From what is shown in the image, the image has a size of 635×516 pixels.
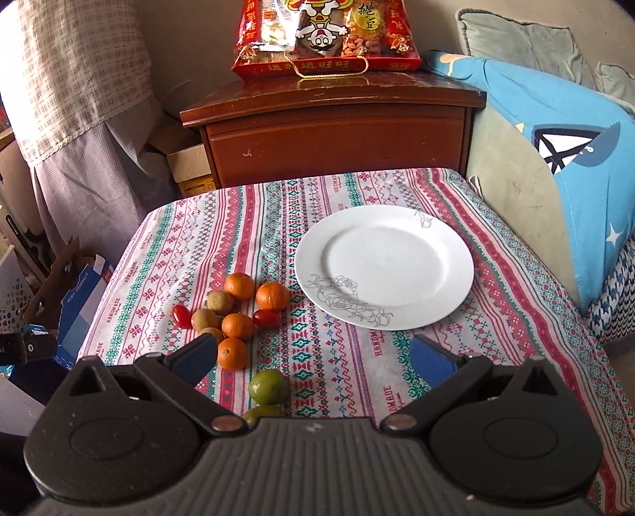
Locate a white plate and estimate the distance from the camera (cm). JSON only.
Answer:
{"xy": [444, 254], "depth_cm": 32.8}

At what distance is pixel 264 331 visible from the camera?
28.6 cm

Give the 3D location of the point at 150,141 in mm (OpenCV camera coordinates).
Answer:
(-379, -291, 565)

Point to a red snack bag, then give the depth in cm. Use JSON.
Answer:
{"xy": [326, 35], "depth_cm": 46.1}

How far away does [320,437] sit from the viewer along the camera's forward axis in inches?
2.06

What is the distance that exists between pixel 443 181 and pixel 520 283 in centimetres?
24.5

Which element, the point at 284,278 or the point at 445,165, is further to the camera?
the point at 445,165

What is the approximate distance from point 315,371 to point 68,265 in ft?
2.02

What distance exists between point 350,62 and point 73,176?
2.084 feet

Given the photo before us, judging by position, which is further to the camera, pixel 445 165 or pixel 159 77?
pixel 159 77

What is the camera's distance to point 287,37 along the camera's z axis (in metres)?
0.47

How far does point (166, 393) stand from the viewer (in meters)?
0.07

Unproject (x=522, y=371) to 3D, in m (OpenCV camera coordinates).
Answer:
(0.062, 0.031, 0.067)

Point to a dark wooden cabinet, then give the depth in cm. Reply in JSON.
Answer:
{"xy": [337, 131], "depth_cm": 43.1}

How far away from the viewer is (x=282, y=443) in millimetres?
50

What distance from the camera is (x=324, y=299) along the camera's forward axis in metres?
0.29

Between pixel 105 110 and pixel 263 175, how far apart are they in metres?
0.38

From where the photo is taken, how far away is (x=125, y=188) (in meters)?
0.52

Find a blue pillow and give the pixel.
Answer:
(563, 151)

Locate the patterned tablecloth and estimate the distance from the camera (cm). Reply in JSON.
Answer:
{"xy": [317, 198], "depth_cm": 44.6}

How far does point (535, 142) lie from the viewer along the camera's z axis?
26.6cm

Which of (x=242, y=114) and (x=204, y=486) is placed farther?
(x=242, y=114)
